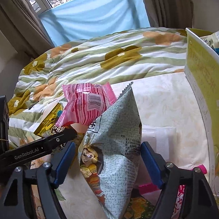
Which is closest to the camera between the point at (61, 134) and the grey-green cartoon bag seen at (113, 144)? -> The grey-green cartoon bag seen at (113, 144).
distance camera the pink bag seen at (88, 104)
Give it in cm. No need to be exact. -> 16 cm.
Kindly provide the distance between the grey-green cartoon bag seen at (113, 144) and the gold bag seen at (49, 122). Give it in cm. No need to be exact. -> 15 cm.
